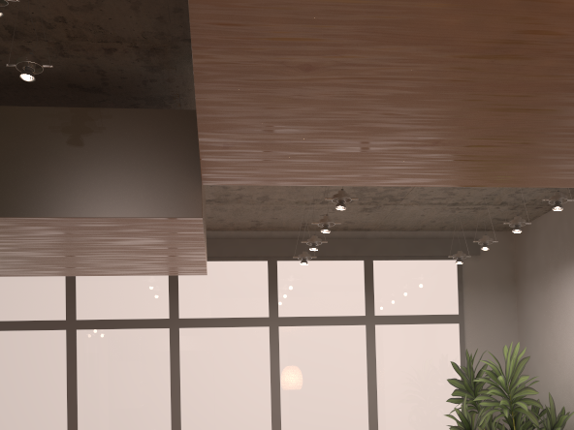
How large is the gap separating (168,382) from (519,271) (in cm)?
389

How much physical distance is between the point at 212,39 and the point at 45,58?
6.62 feet

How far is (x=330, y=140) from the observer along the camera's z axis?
385cm

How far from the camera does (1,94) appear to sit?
5.03m

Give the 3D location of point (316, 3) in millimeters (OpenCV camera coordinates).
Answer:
(88, -592, 2552)

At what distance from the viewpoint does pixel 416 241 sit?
9.13 metres

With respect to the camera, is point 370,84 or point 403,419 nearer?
point 370,84

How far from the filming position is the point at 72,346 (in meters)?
8.65

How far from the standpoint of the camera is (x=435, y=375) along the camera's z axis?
8892mm

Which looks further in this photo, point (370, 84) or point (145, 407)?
point (145, 407)

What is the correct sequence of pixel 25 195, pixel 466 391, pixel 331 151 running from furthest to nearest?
pixel 466 391, pixel 25 195, pixel 331 151

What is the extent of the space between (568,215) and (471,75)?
5157mm

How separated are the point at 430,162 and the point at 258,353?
499 centimetres

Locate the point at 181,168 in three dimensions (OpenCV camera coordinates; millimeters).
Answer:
(-545, -236, 4607)

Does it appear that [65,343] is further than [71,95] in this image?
Yes

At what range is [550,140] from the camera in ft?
12.7

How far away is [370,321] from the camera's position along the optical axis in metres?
8.95

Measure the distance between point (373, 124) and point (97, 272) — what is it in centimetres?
338

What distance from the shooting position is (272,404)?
28.5 ft

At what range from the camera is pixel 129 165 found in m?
4.59

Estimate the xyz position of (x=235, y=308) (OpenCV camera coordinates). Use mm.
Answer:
(-538, 968, 8876)

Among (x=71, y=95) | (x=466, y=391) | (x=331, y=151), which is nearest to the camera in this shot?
(x=331, y=151)

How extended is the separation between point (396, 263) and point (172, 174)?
4.89 metres
